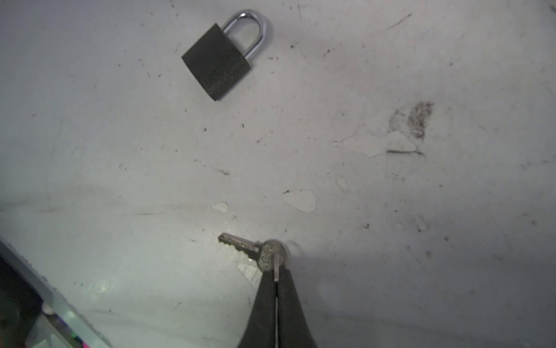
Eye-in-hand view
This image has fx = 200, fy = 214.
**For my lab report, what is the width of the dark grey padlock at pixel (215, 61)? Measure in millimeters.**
32 millimeters

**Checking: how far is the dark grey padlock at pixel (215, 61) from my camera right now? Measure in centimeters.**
10.9 centimeters

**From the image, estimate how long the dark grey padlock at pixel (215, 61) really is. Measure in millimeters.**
52 millimeters

